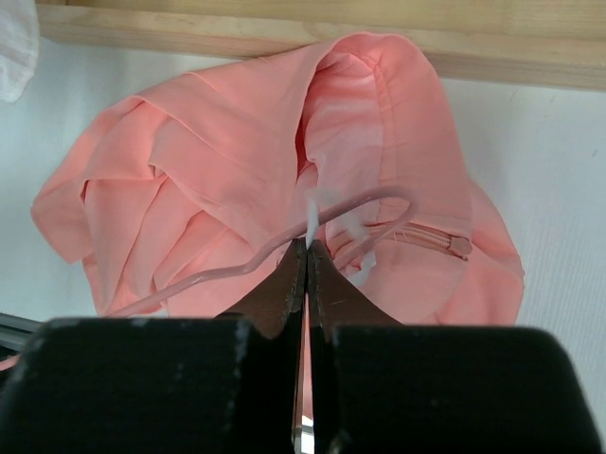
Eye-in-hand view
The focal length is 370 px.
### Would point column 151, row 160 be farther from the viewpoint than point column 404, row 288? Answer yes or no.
Yes

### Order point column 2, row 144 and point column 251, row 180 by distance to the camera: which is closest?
Point column 251, row 180

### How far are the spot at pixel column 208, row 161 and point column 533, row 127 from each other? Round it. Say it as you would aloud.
Twenty-nine centimetres

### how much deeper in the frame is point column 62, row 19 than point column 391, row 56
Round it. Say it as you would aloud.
Six centimetres

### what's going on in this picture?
a dark gripper is holding a thin pinkish cord or rod above a crumpled pink piece of fabric on a white surface, with a wooden edge behind it.

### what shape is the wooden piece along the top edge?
long and straight, like a bar

